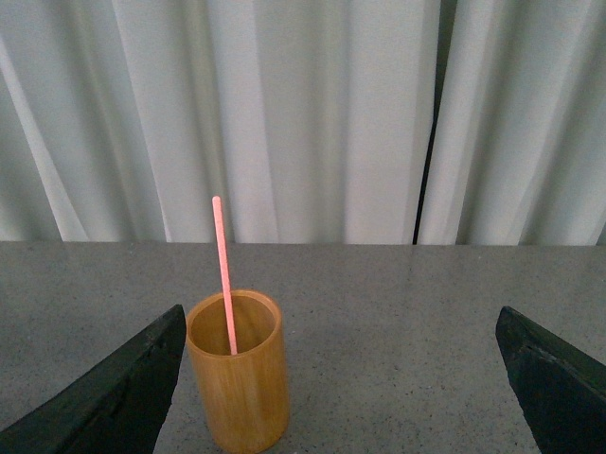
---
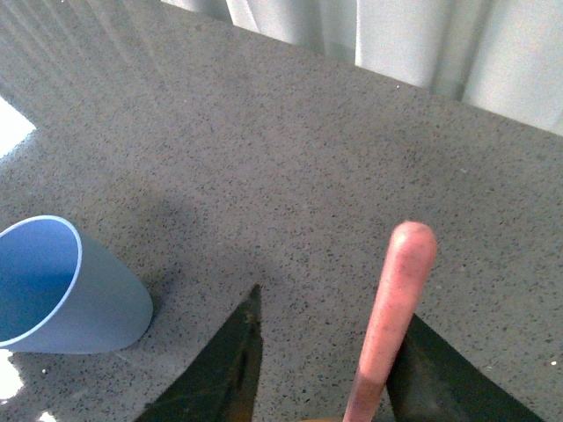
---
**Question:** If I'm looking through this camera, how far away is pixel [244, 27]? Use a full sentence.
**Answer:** The distance between the camera and pixel [244, 27] comes out to 46.5 centimeters.

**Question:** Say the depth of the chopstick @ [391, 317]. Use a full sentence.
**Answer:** From where the picture was taken, the chopstick @ [391, 317] is about 7.1 centimeters away.

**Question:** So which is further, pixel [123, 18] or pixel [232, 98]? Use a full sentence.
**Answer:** Between pixel [123, 18] and pixel [232, 98], the more distant from the lens is pixel [123, 18].

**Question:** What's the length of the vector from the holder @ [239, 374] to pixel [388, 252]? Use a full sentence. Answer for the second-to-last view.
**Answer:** The Euclidean distance from the holder @ [239, 374] to pixel [388, 252] measures 41.0 centimeters.

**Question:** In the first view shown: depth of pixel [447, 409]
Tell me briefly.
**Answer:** From the lens, pixel [447, 409] is about 38.4 centimeters away.

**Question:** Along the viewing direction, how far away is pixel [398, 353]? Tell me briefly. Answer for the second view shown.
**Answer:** Measured from the camera, pixel [398, 353] is 8.0 centimeters away.

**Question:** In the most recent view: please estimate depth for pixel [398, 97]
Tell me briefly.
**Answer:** Pixel [398, 97] lies at roughly 35.5 centimeters from the camera.

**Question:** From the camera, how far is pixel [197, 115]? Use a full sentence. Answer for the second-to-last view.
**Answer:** Relative to the camera, pixel [197, 115] sits at a depth of 57.5 centimeters.

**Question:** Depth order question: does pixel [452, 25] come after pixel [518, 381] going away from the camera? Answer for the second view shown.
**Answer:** yes

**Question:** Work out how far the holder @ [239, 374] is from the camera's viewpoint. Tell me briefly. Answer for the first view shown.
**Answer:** The depth at the holder @ [239, 374] is 28.9 centimeters.

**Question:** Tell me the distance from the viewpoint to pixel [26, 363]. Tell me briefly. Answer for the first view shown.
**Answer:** From the lens, pixel [26, 363] is about 44.4 centimeters away.

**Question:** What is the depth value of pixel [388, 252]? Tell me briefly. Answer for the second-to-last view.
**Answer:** The camera sees pixel [388, 252] at a depth of 64.2 centimeters.

